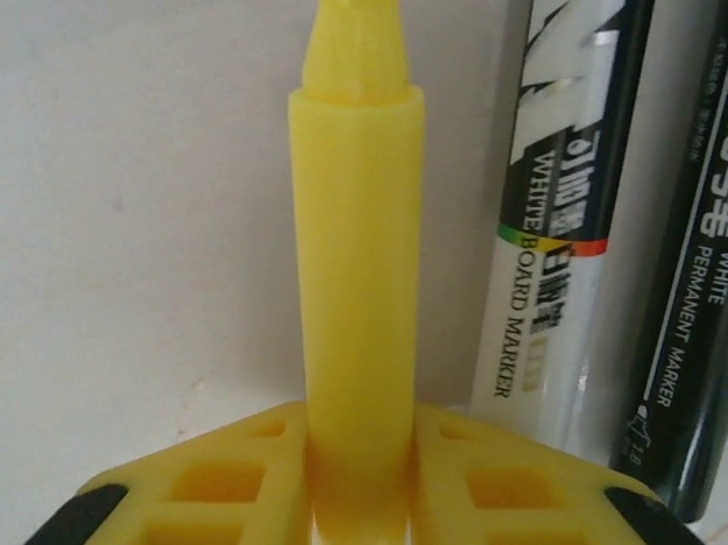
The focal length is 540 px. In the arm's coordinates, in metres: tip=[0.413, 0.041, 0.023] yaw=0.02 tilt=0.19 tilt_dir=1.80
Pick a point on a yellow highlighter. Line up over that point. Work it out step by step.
Yellow highlighter: pixel (360, 462)
Spot straight below the gripper: (363, 428)
Error right in the picture ≈ 0.000 m
Error up in the picture ≈ 0.008 m (measured in the arm's xy plane; from this camera angle, the point appears below the landing spot)
Picture right, in the arm's axes = (cos(yaw), sin(yaw)) = (cos(0.02), sin(0.02)) = (1.000, 0.020)
Picture up, in the arm's axes = (-sin(yaw), cos(yaw)) = (-0.020, 1.000)
Move = error right · picture right + error up · picture up = 0.000 · (1.000, 0.020) + 0.008 · (-0.020, 1.000) = (0.000, 0.008) m
Goal = tip + move = (0.413, 0.041) + (0.000, 0.008) = (0.413, 0.049) m
Length of the move = √(0.000² + 0.008²) = 0.008 m
Lined up to begin with (within 0.02 m)? 0.008 < 0.02, so yes
